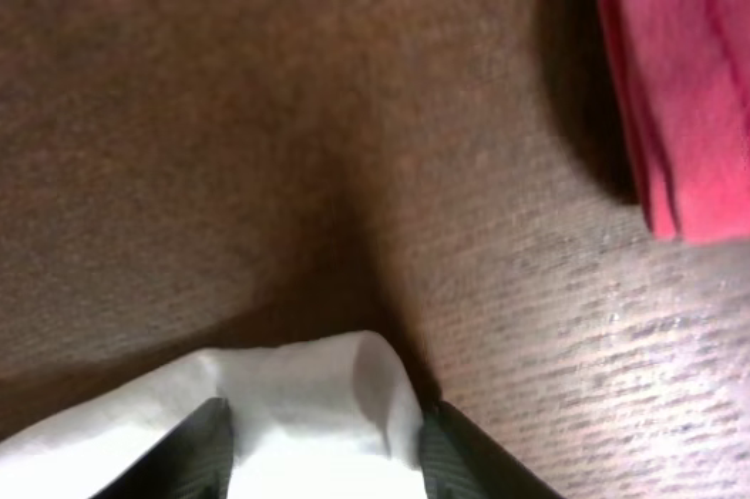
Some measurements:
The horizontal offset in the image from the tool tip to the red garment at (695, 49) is 47 mm right.
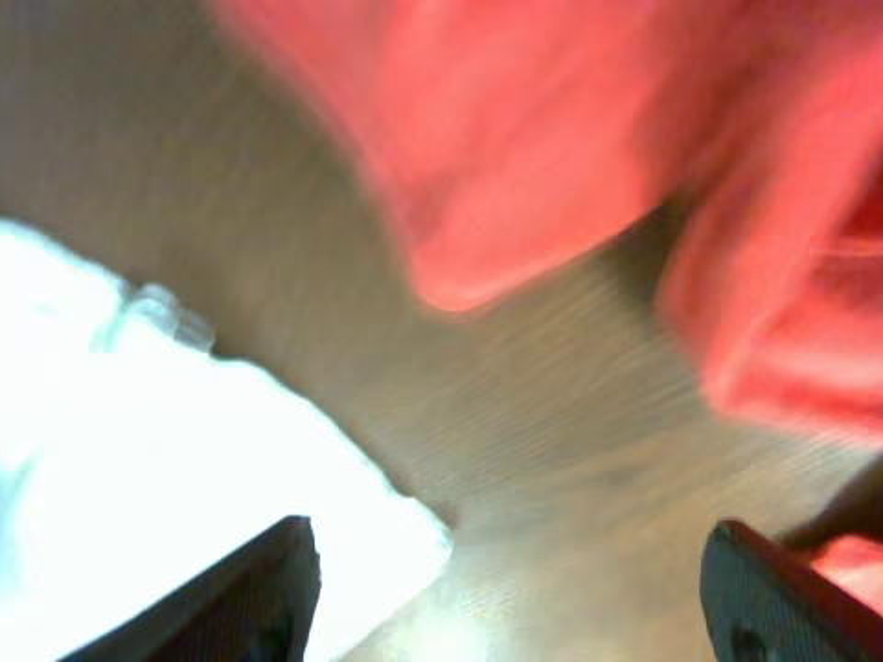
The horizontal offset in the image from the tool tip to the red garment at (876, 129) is 62 mm right.
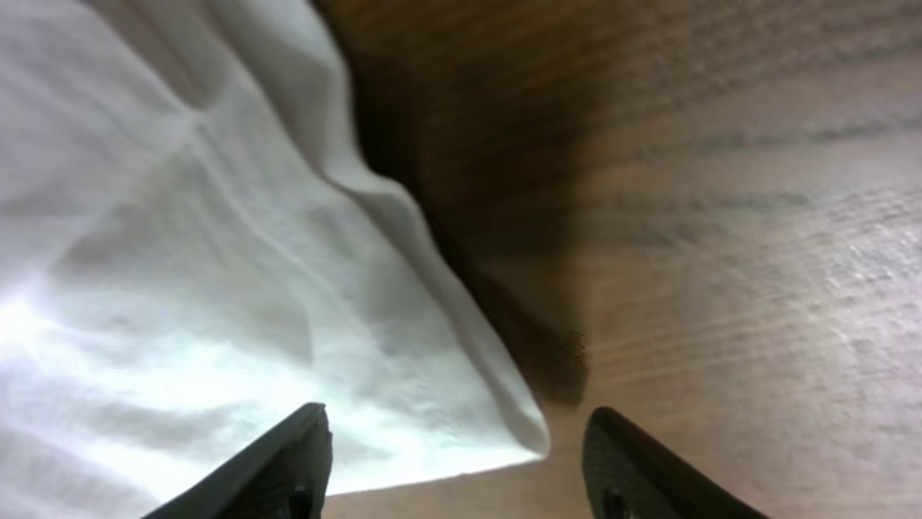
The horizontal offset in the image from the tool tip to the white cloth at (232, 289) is 53 mm left.
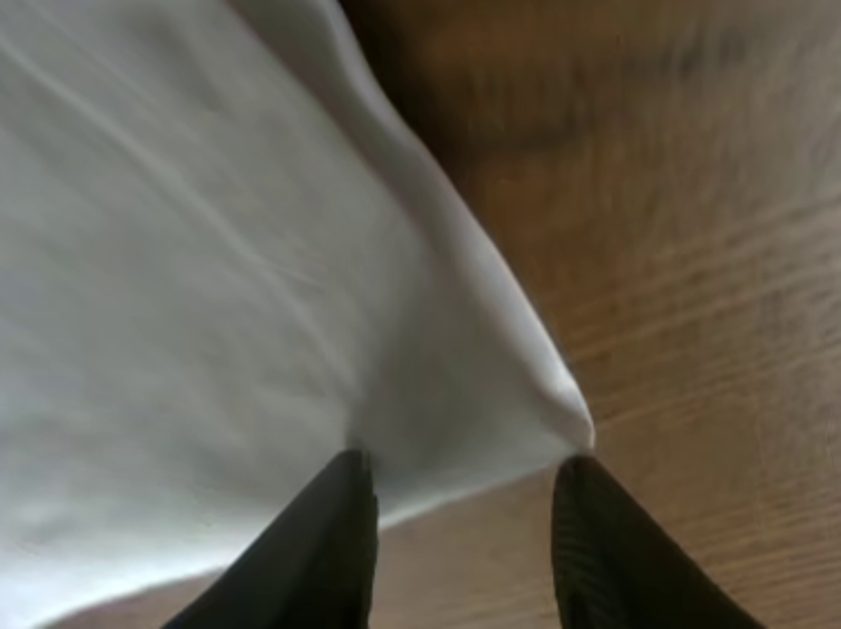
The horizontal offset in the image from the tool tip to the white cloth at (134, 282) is 43 mm left.
